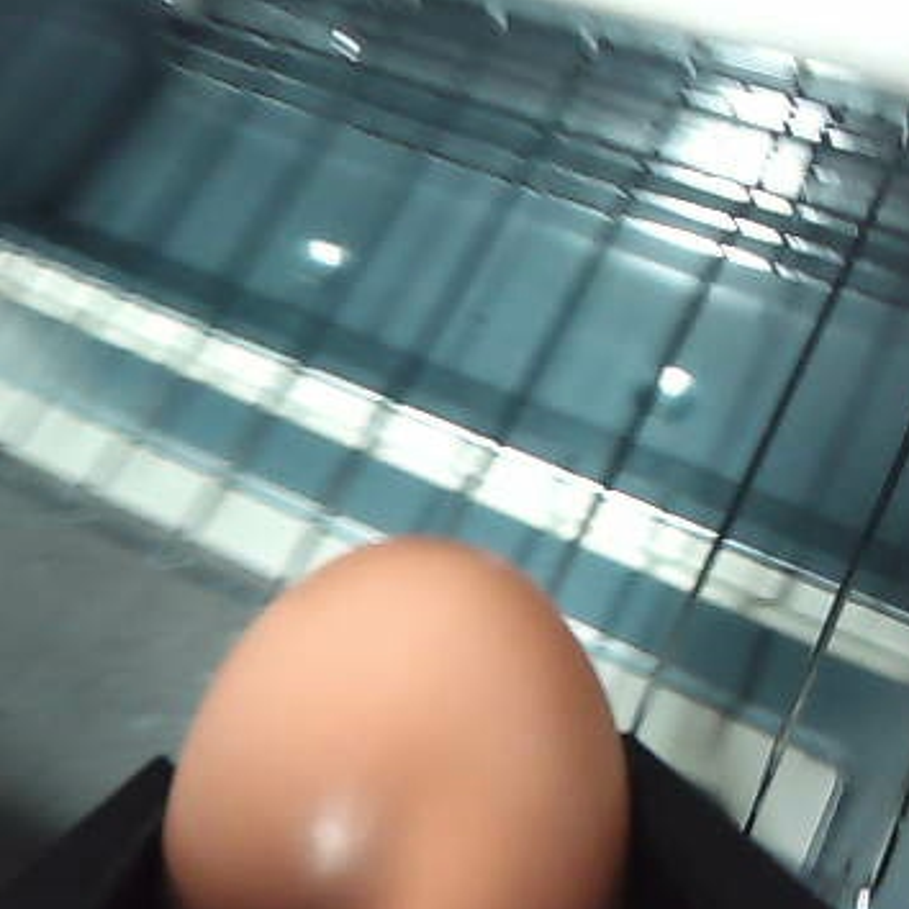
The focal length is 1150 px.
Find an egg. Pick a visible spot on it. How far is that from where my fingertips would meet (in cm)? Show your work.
Where the fingertips would meet: pixel (396, 782), depth ≈ 12.3 cm
Egg: pixel (399, 828), depth ≈ 8.7 cm
Ahead = object depth − fingertip depth = 8.7 − 12.3 = -3.6 cm
Right of the fingertips ≈ 0.0 cm
Down from the fingertips ≈ -0.5 cm
Total distance = √(ahead² + right² + down²) = √((-3.6)² + 0.0² + (-0.5)²) = 3.6 cm
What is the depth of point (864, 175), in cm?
30.8
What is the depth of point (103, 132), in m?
0.338
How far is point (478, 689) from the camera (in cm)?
9.4
